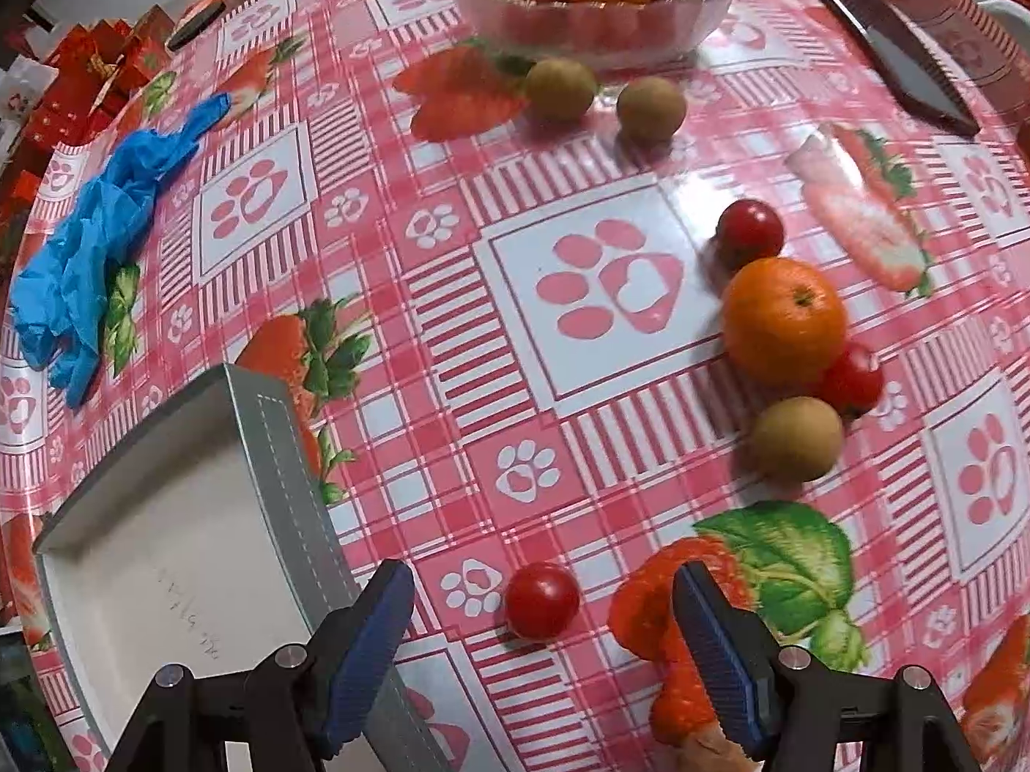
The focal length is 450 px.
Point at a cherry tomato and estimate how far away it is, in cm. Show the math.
Pixel: (541, 600)
Endpoints: (500, 603), (581, 603)
Size in pixels = 581 − 500 = 81 px
Actual size ≈ 2.3 cm
Distance from the camera = focal length × actual size ÷ size in pixels = 450 × 2.3 ÷ 81 = 12.8 cm
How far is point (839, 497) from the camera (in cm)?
12.9
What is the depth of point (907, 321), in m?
0.129
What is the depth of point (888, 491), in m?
0.127
